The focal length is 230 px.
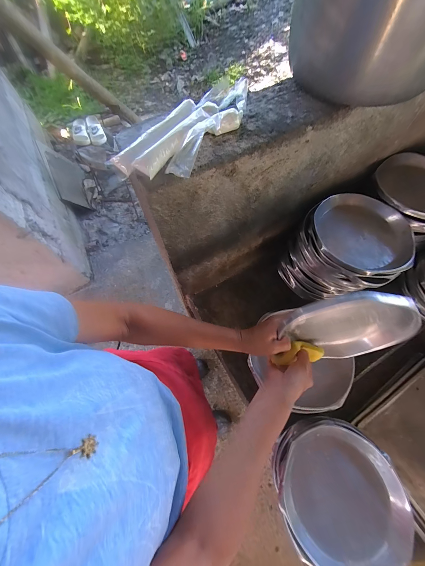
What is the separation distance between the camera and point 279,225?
1.857 ft

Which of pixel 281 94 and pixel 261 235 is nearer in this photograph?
pixel 281 94

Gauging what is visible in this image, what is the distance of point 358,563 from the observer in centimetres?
38.2

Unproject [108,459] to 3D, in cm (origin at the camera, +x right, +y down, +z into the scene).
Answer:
(-9.2, 15.3, 20.8)

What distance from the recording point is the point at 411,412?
2.055ft

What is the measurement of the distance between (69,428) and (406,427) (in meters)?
0.79

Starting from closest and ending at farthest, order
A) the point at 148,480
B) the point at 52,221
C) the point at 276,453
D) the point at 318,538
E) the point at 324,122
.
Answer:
the point at 148,480 → the point at 324,122 → the point at 318,538 → the point at 276,453 → the point at 52,221

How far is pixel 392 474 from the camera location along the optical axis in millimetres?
410

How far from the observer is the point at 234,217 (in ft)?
1.35

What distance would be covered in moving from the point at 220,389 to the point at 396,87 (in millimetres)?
1265

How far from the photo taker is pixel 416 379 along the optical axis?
653 mm

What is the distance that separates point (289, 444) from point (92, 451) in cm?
38.7

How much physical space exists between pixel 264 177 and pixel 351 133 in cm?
18.2

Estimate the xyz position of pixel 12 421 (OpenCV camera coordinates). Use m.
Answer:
(-0.142, 0.097, 0.166)

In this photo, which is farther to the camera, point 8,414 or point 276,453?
point 276,453

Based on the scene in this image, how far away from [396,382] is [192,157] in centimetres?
78.7

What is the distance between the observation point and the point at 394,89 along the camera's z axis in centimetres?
30.3

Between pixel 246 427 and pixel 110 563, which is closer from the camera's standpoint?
pixel 110 563

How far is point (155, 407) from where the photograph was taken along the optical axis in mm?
296

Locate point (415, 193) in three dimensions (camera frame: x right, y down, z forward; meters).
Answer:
(0.498, -0.224, 0.562)

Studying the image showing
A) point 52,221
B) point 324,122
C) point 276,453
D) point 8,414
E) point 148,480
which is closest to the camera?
point 8,414

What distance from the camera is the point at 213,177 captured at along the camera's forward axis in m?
0.30

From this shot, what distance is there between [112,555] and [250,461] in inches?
7.61
